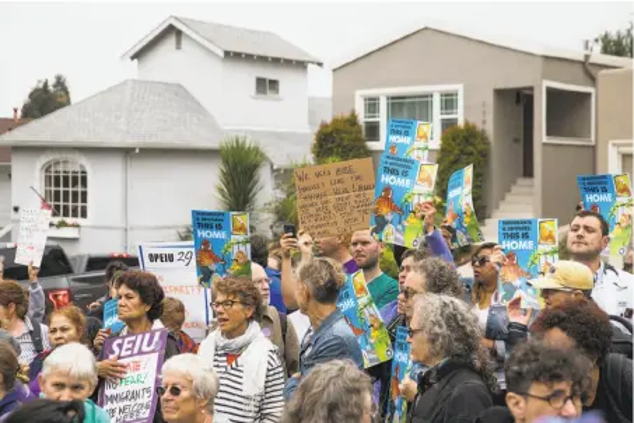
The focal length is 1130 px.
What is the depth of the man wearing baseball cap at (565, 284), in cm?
594.9
